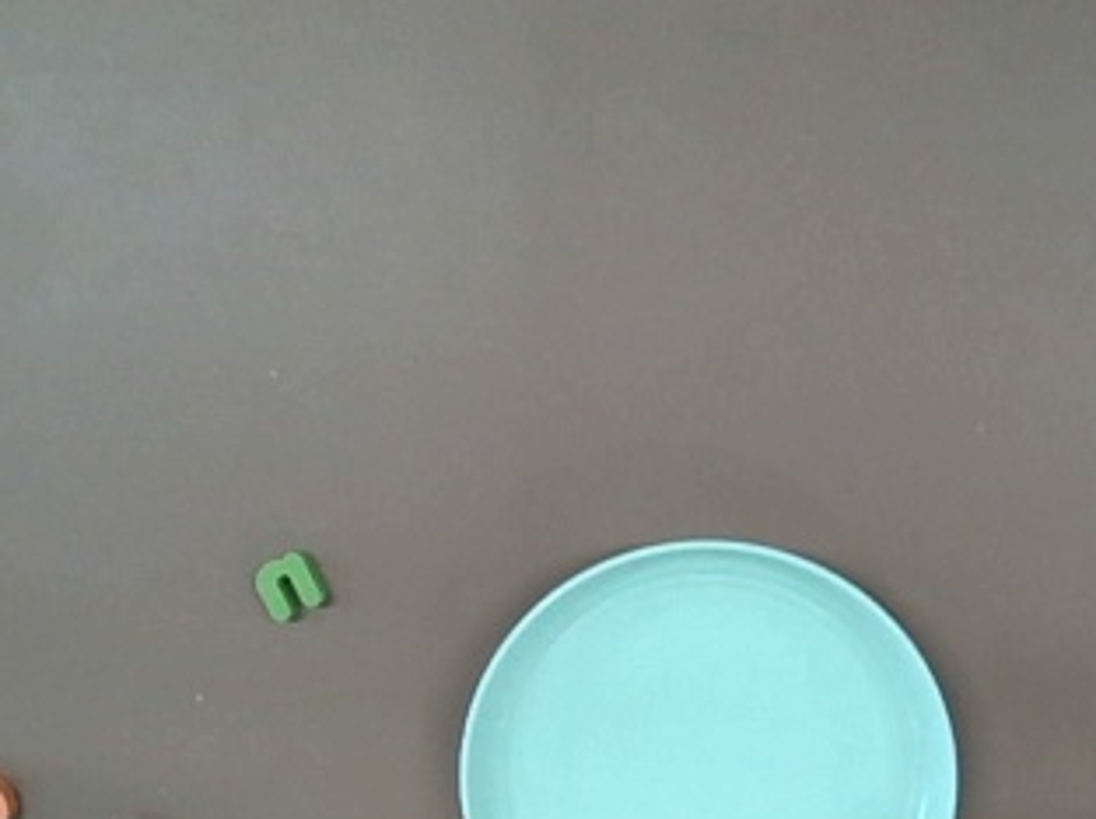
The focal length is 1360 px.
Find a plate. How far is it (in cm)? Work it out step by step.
Position in the image: (709, 736)
Opposite edges: (460, 778), (954, 778)
Size in the image = 954 - 460 = 494 px
Physical size ≈ 19.9 cm
Distance from the camera = focal length · physical size / size in the image = 1360 · 19.9 / 494 = 54.8 cm
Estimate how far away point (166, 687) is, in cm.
57.0
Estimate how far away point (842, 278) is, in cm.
52.9
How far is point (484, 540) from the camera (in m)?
0.553
